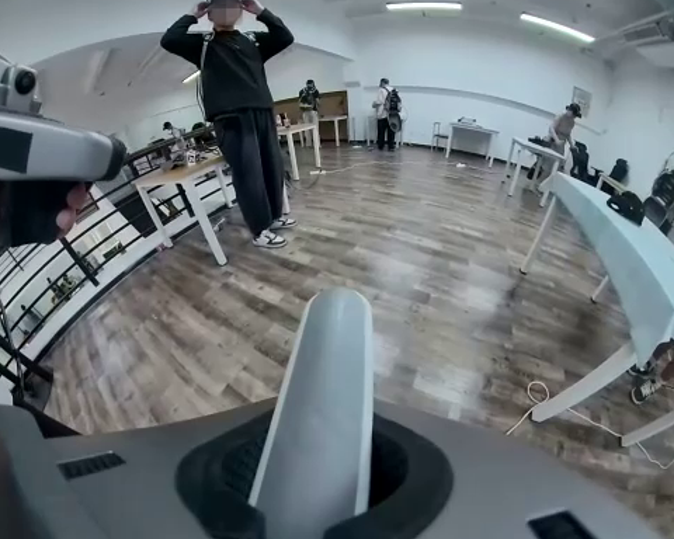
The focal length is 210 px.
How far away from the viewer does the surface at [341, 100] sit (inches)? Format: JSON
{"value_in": 189.9}
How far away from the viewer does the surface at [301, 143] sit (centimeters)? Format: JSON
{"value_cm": 543.1}
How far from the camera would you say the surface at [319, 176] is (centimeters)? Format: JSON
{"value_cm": 311.8}
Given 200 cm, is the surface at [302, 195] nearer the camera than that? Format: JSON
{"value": false}
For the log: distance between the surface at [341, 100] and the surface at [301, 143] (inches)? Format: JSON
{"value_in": 62.3}
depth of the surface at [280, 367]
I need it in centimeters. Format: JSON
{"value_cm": 91.5}
